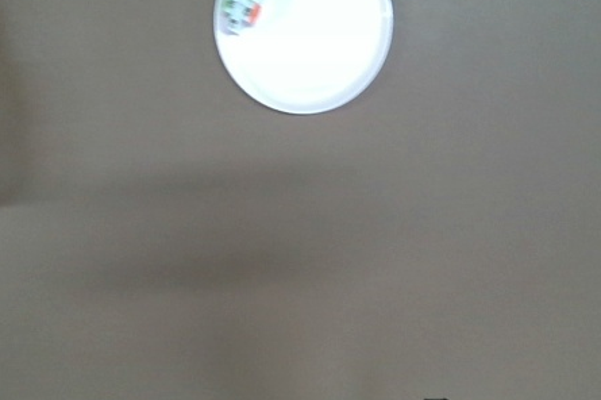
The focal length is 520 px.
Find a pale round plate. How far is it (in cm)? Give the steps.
Location: (316, 47)
Opposite edges: (214, 21), (392, 21)
Apparent span = 392 − 214 = 178 px
Actual span ≈ 18.7 cm
Depth = focal length × actual span / apparent span = 520 × 18.7 / 178 = 54.6 cm
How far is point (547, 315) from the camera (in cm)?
63.5
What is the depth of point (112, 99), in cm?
58.7
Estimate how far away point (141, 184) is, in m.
0.611
